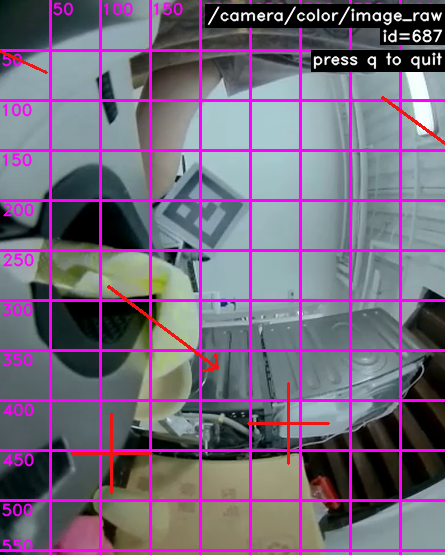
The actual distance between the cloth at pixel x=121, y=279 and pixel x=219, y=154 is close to 2.31 m.
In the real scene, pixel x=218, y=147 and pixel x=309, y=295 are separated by 2.42 m, point to point.
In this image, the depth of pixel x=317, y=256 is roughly 2.16 m.
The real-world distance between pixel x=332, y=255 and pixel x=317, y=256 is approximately 0.24 m.
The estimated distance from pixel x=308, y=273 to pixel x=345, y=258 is 0.60 m.
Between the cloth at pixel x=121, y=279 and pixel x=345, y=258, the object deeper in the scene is pixel x=345, y=258.
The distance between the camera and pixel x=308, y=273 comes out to 2.27 m.
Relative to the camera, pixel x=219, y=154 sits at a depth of 1.82 m.
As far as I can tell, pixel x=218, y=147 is 1.79 m from the camera.
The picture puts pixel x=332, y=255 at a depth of 2.12 m.
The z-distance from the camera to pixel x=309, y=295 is 2.38 m.
